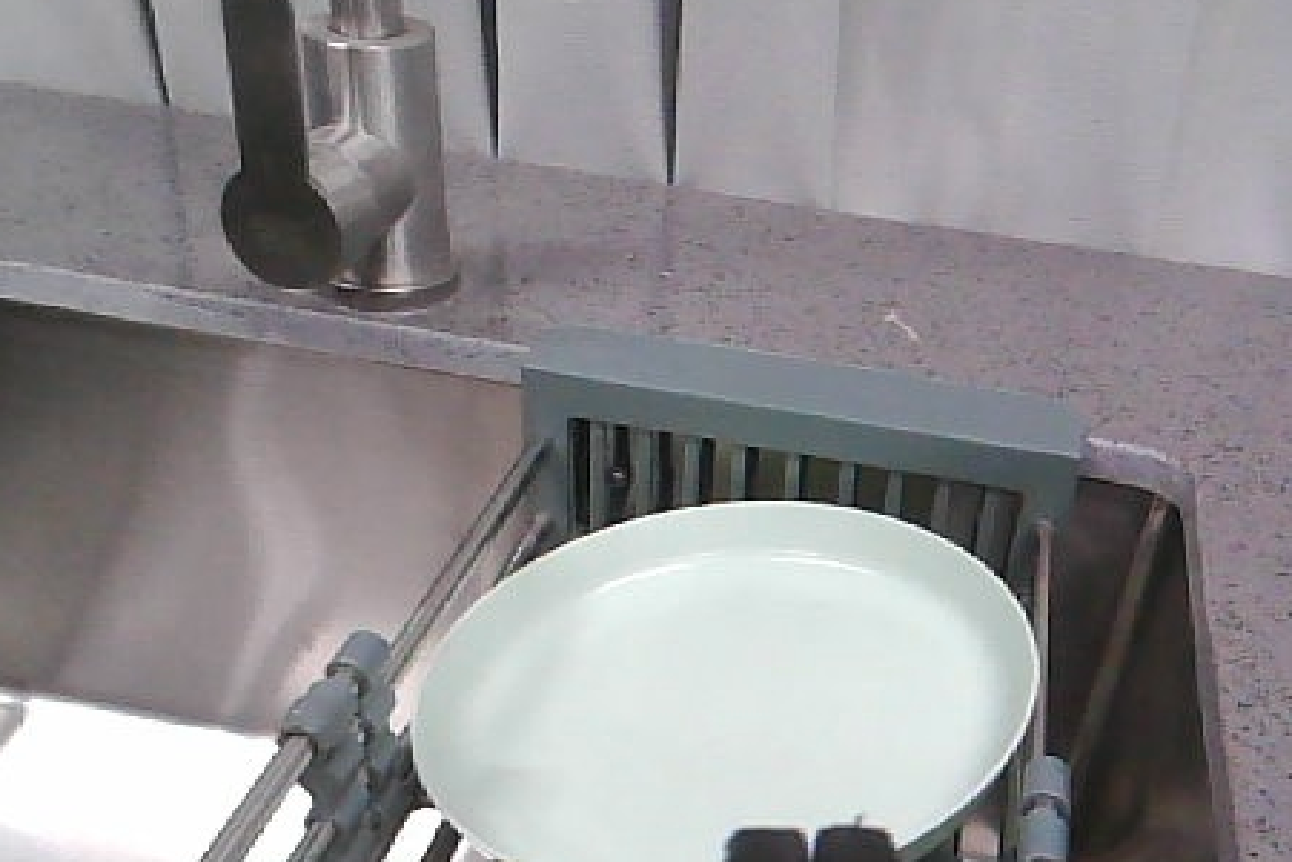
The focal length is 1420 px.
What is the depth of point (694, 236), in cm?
59.8
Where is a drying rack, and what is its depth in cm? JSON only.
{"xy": [640, 422], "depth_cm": 49.2}
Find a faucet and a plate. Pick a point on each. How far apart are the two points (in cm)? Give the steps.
Faucet: at (336, 199), depth: about 45.5 cm
Plate: at (691, 677), depth: about 44.5 cm
Difference across the image: about 19.0 cm
Depth difference = 45.5 - 44.5 = 1.0 cm
Straight-line distance = sqrt(difference across the image^2 + depth difference^2) = sqrt(19.0^2 + 1.0^2) = 19.0 cm
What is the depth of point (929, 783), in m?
0.393
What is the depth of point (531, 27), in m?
0.613
